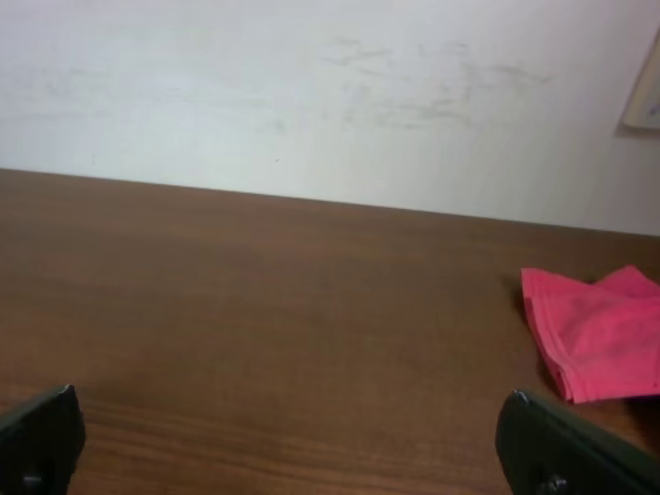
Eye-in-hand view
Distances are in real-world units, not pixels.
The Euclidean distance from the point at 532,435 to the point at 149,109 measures 24 in.
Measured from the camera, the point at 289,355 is 14 in away.
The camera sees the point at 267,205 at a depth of 24 in.
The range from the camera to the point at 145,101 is 23 in.
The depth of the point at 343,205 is 25 in.
